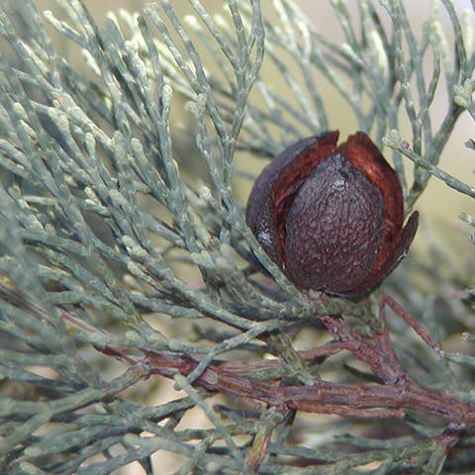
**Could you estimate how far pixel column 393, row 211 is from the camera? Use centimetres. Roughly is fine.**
17

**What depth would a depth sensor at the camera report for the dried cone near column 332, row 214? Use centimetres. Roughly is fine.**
16

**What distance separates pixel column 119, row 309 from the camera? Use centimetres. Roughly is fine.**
16

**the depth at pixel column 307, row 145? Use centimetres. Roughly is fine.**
17

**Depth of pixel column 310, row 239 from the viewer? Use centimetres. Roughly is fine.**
16

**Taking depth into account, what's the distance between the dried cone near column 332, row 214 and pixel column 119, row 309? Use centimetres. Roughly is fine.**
3

